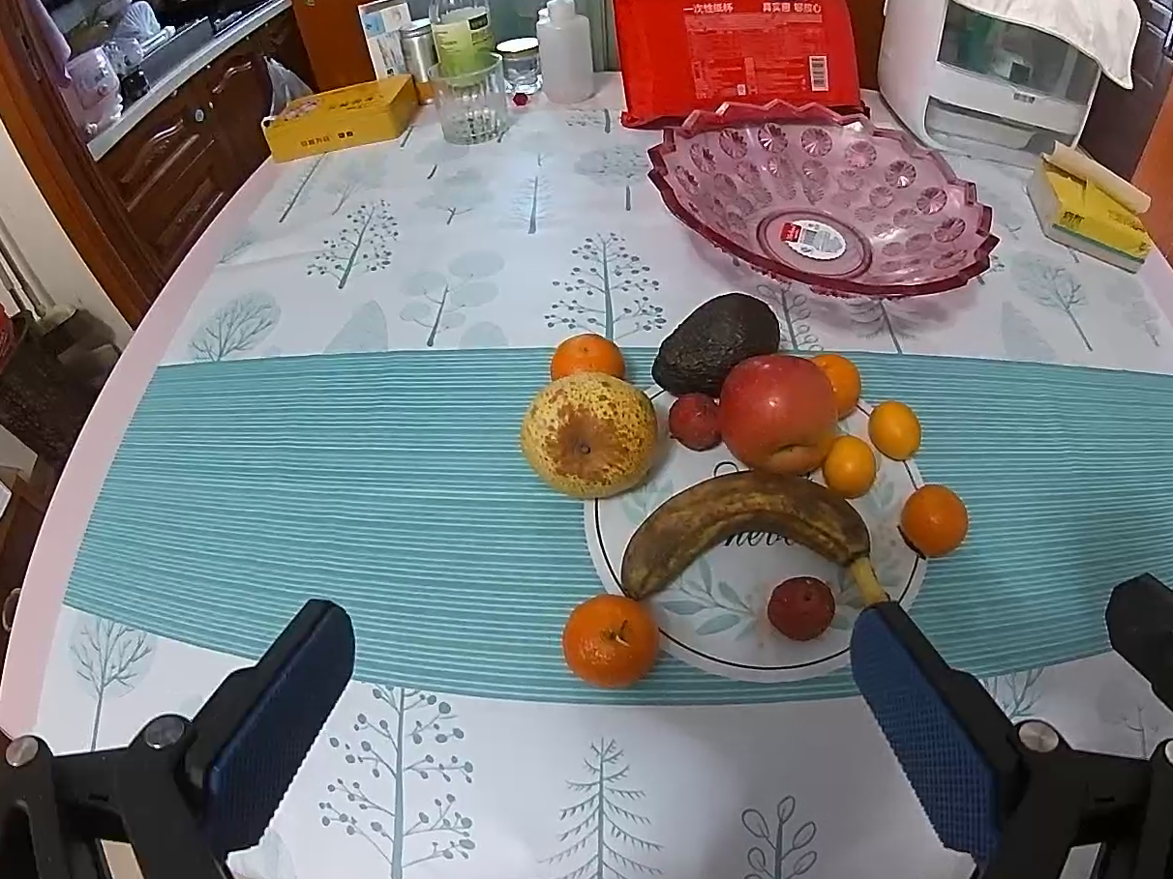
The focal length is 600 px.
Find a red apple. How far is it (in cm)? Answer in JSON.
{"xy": [778, 410], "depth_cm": 29.4}
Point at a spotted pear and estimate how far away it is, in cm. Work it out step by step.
Location: (591, 436)
Edge pixels: (526, 459), (654, 411)
Size in the image = √((654 - 526)² + (459 - 411)²) = 137 px
Physical size ≈ 7.0 cm
Depth = focal length × physical size / size in the image = 600 × 7.0 / 137 = 30.7 cm
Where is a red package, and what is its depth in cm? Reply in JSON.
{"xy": [733, 44], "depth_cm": 50.4}
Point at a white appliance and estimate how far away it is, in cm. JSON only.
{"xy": [1006, 44], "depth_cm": 41.9}
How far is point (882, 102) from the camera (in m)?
0.616
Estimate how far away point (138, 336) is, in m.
0.457
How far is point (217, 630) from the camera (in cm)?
29.4
